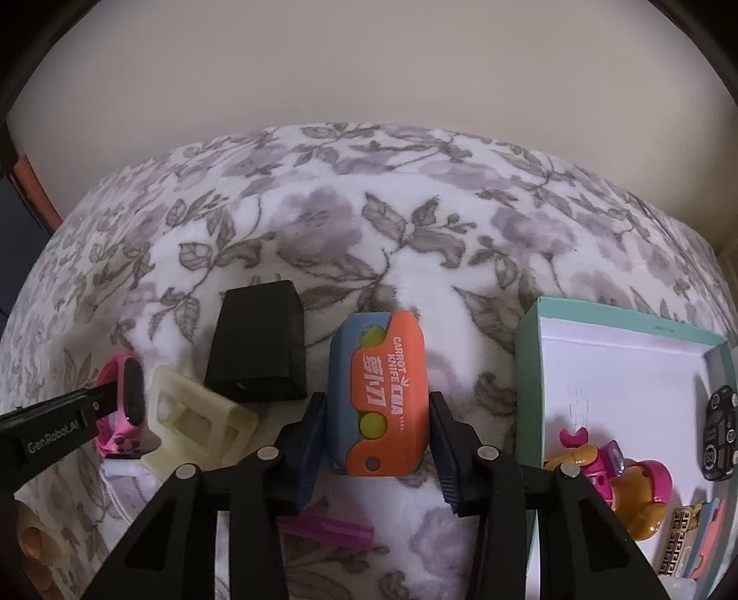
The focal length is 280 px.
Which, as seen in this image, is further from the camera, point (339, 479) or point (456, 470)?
point (339, 479)

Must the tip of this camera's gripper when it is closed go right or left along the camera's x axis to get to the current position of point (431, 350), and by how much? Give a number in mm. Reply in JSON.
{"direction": "right", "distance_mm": 27}

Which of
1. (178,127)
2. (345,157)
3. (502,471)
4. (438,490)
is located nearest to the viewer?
(502,471)

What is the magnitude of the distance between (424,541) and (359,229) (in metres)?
0.179

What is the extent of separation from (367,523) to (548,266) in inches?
7.10

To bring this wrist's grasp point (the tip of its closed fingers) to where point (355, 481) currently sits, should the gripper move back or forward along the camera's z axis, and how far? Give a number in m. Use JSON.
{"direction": "back", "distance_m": 0.019}

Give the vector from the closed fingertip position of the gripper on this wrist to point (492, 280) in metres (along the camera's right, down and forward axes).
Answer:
(0.068, -0.063, 0.025)

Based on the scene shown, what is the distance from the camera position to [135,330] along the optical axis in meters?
0.142

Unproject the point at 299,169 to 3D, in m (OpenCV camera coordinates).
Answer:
(-0.068, -0.142, 0.225)

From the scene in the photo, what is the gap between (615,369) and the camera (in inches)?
4.76

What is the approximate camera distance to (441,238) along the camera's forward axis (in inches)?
6.73

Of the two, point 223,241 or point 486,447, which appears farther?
point 223,241

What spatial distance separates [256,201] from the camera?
201 mm

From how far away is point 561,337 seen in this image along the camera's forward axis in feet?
0.430

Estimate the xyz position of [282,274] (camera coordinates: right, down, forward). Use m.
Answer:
(-0.055, -0.031, 0.164)

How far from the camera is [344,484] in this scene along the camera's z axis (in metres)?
0.110

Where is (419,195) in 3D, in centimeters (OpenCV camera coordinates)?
(3.4, -9.5, 19.2)

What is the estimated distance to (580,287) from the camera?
0.151 m

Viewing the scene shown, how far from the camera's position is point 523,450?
100 mm

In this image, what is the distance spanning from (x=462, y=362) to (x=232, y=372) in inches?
4.14

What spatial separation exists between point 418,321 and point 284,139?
0.273 m

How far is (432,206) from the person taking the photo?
0.610ft

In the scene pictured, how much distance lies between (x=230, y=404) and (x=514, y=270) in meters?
0.168

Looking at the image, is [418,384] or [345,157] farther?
[345,157]

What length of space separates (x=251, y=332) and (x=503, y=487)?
11.2 cm

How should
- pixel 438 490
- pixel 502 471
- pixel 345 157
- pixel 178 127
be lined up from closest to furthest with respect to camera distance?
pixel 502 471 → pixel 438 490 → pixel 345 157 → pixel 178 127

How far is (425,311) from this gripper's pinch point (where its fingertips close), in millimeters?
54
